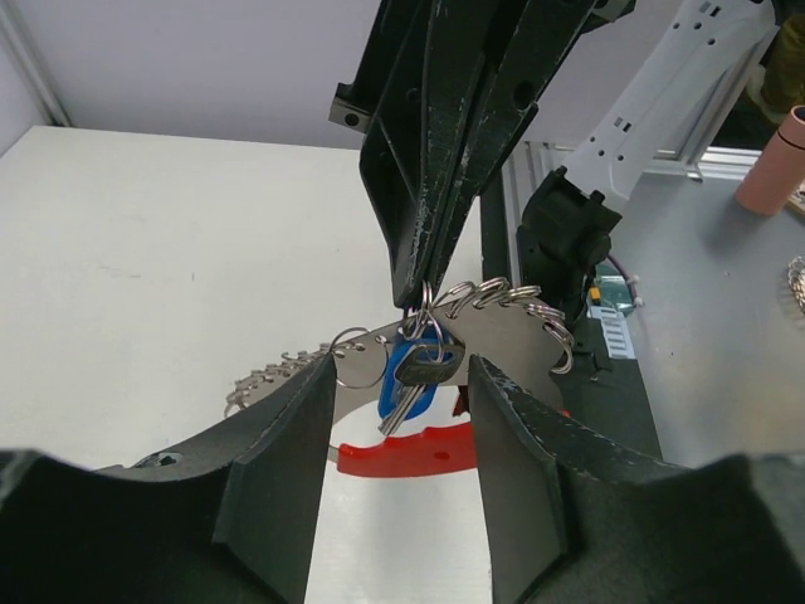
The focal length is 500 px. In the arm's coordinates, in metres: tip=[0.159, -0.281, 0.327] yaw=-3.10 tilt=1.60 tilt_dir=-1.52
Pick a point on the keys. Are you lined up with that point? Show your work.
Keys: pixel (421, 368)
Spot straight below the gripper: (384, 591)
Offset right in the image: about 0.009 m
Offset up in the image: about 0.015 m
Image right, in the arm's axes = (cos(yaw), sin(yaw)) = (cos(-3.10), sin(-3.10)) = (-0.999, -0.042)
Image up, in the arm's axes = (-sin(yaw), cos(yaw)) = (0.042, -0.999)
Move = offset right * image right + offset up * image up = 0.009 * (-0.999, -0.042) + 0.015 * (0.042, -0.999) = (-0.008, -0.015) m
Goal = tip + move = (0.159, -0.281) + (-0.008, -0.015) = (0.151, -0.296) m
Distance to move = sqrt((-0.008)^2 + (-0.015)^2) = 0.017 m
Lined up (within 0.02 m)? 0.017 < 0.02, so yes
